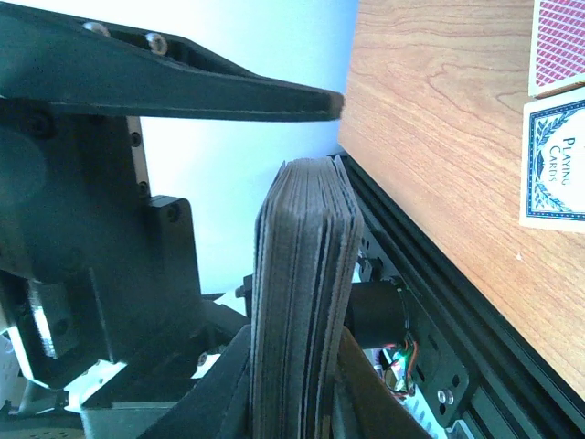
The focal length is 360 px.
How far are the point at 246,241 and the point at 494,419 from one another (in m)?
0.466

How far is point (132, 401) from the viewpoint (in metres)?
0.111

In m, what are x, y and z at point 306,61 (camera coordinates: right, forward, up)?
(0.019, 0.502, 0.221)

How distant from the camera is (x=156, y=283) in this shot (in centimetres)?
14.1

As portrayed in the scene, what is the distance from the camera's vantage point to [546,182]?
0.173 metres

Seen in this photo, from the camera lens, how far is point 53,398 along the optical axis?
1.060 ft

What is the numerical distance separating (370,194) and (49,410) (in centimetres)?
38.7

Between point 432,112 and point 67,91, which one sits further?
point 432,112

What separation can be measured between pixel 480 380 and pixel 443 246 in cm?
10.0

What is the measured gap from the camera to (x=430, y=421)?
0.308 m

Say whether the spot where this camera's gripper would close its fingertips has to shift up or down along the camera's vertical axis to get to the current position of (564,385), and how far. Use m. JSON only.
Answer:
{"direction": "down", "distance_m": 0.060}

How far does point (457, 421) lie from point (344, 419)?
0.274m

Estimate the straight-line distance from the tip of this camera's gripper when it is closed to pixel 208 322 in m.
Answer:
0.068

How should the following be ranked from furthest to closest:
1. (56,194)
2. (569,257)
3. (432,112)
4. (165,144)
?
1. (165,144)
2. (432,112)
3. (569,257)
4. (56,194)

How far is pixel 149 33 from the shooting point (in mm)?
111

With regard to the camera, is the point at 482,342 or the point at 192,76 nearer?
the point at 192,76

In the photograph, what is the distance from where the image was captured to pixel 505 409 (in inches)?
9.21

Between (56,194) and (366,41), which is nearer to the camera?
(56,194)

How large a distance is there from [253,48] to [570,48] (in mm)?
398

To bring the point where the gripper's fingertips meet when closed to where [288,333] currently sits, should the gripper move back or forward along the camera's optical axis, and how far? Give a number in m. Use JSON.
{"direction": "back", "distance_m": 0.040}

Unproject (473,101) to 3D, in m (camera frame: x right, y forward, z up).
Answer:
(0.126, 0.249, 0.083)

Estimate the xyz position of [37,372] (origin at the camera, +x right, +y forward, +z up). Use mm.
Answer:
(-85, 117, -51)

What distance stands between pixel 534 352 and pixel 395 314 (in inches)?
4.54

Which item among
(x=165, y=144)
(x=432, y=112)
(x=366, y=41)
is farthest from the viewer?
(x=165, y=144)

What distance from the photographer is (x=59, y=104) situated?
8.0 centimetres

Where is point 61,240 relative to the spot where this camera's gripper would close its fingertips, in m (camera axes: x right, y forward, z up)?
(-0.068, 0.008, 0.027)

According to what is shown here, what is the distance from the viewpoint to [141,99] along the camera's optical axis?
7.7cm
